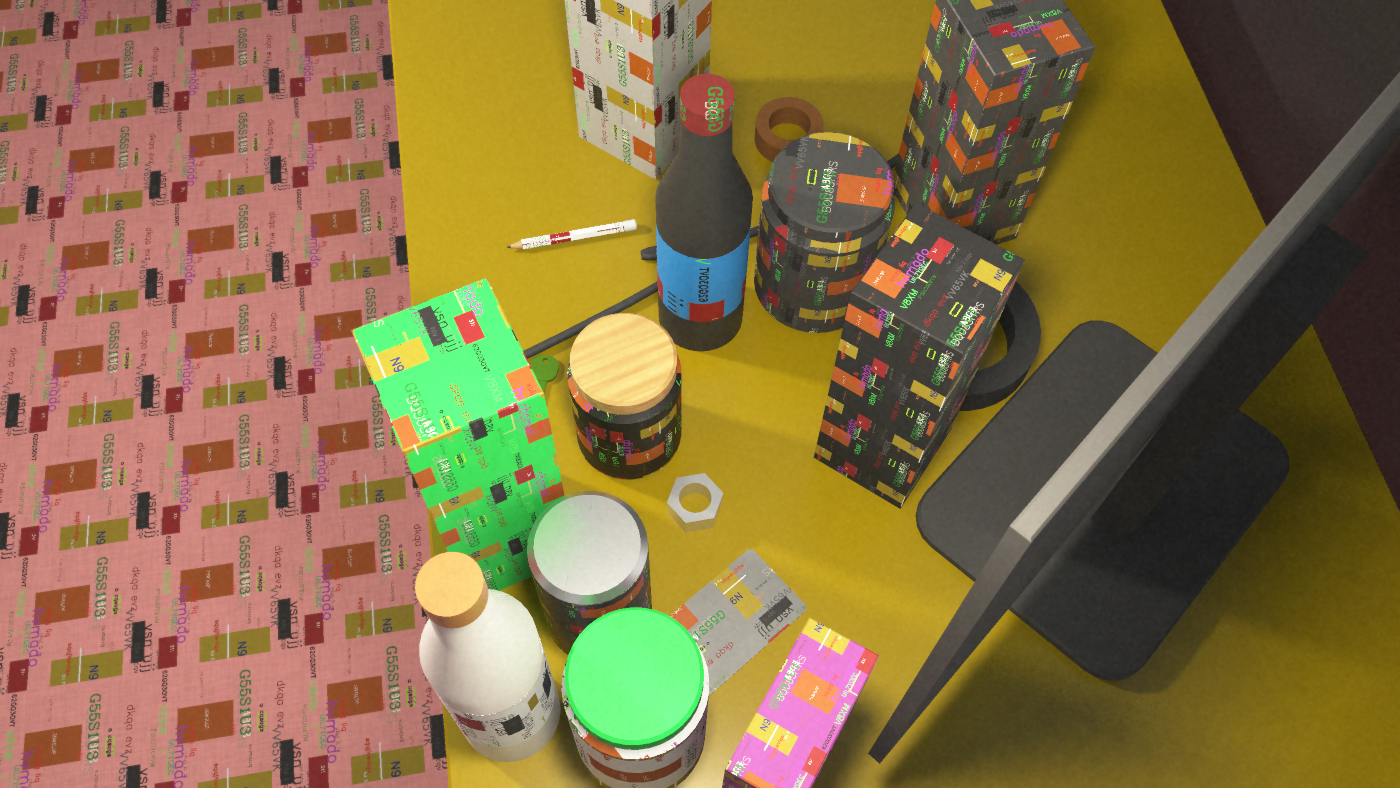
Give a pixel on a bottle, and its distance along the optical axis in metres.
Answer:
(485,660), 0.602 metres

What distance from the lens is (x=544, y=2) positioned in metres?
1.031

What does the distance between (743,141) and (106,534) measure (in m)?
1.271

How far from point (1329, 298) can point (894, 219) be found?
1.303 feet

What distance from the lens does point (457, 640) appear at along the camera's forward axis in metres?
0.578

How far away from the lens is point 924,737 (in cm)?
75.5

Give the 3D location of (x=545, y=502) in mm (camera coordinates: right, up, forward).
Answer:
(-88, -62, 714)

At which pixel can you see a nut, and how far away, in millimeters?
[691,487], 819 millimeters

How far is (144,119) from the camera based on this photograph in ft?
7.039

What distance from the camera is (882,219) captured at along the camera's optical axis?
794 mm

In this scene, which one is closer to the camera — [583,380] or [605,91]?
[583,380]

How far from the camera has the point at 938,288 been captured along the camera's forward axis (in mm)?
660

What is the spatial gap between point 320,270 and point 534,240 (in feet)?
3.946

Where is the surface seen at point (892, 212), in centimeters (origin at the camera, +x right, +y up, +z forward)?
(12.4, 11.7, 80.8)

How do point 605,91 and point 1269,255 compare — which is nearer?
point 1269,255

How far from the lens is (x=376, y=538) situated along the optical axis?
179.5 cm

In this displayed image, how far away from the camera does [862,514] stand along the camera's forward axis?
0.822 meters

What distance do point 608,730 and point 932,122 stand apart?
459mm

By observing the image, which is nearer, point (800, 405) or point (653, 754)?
point (653, 754)
